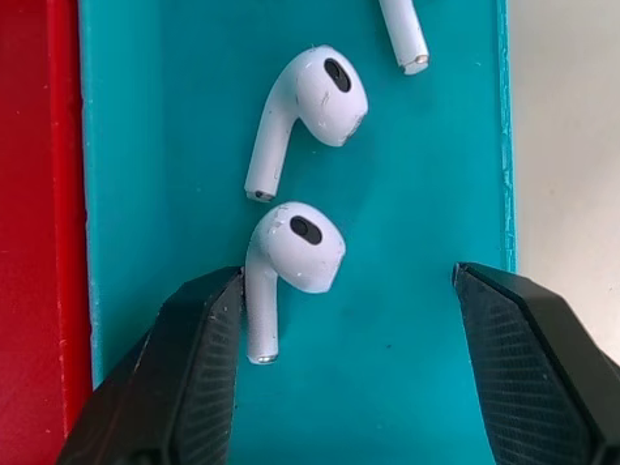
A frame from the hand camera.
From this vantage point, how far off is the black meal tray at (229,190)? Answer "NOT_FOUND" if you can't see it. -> NOT_FOUND
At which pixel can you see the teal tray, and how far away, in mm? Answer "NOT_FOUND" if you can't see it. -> (371,449), 108 millimetres
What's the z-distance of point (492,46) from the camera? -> 112 millimetres.
